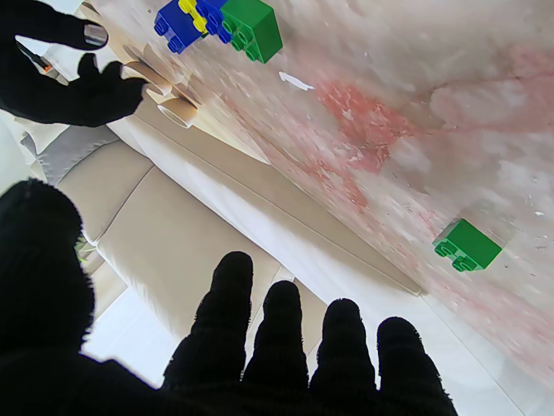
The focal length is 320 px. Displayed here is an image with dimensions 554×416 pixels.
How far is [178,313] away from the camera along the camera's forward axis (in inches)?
21.37

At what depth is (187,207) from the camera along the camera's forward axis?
0.623 meters

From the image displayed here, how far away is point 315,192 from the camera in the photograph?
49.9 cm

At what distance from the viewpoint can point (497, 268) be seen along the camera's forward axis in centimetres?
25.3

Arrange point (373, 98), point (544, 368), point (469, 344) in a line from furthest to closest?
point (469, 344) → point (544, 368) → point (373, 98)

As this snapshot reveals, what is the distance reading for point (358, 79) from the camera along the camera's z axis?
191mm

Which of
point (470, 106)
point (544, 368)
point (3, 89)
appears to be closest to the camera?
point (470, 106)

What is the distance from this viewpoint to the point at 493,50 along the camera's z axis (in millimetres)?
118

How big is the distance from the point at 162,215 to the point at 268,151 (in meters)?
0.262

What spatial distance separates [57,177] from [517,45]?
83.3cm

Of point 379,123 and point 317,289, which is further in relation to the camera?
point 317,289

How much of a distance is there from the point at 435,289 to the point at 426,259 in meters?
0.098

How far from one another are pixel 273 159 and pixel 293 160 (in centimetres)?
9.6

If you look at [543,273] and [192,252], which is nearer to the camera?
[543,273]

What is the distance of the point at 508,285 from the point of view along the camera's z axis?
26.2 centimetres

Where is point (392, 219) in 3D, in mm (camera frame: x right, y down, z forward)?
(122, 12, 343)

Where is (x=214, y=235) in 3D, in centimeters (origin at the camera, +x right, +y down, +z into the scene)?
(-11.9, 5.2, 59.2)

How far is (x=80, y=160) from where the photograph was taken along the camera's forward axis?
0.710 m

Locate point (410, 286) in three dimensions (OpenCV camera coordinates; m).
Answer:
(0.207, 0.123, 0.503)

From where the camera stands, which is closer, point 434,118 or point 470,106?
point 470,106

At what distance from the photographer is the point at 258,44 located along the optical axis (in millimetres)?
205

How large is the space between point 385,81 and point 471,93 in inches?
1.84

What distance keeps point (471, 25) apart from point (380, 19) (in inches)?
1.61
